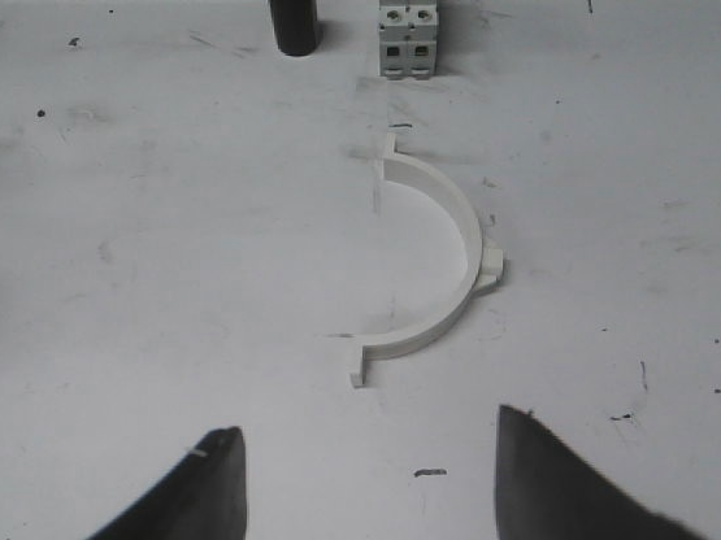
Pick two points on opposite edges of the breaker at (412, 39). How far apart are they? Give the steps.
Actual size ~ 3.5 cm
Opposite edges: (379, 39), (437, 39)
Size in the image = 437 - 379 = 58 px
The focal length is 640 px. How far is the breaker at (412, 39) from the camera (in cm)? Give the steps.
Distance = focal length * actual size / size in the image = 640 * 3.5 / 58 = 38.6 cm
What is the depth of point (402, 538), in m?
0.296
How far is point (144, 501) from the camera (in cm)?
8.7
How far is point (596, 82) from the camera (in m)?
0.415
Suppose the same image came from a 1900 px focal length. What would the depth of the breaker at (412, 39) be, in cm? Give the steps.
Distance = focal length * actual size / size in the image = 1900 * 3.5 / 58 = 114.7 cm
